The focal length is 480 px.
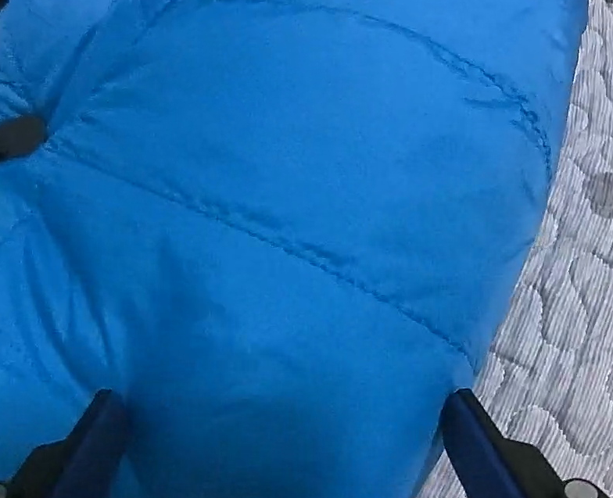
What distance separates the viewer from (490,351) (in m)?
0.175

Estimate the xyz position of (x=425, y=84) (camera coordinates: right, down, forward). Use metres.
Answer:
(0.035, -0.048, 0.131)

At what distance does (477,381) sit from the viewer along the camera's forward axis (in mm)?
171

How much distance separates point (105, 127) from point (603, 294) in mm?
198

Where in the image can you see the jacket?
(284, 141)

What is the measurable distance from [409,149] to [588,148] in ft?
0.426

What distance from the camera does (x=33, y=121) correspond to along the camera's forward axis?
6.94 inches

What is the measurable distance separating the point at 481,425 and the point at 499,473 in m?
0.016

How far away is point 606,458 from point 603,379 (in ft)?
0.100

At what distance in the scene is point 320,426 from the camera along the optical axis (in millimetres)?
107

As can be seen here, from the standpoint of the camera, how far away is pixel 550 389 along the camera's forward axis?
160mm

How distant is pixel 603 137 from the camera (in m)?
0.197

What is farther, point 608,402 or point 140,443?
point 608,402

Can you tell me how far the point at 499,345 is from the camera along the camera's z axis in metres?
0.175

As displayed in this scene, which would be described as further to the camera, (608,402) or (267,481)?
(608,402)

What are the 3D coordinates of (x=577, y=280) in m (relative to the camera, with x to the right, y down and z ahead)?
(0.111, 0.012, 0.174)

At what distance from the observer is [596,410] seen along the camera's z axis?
0.489ft
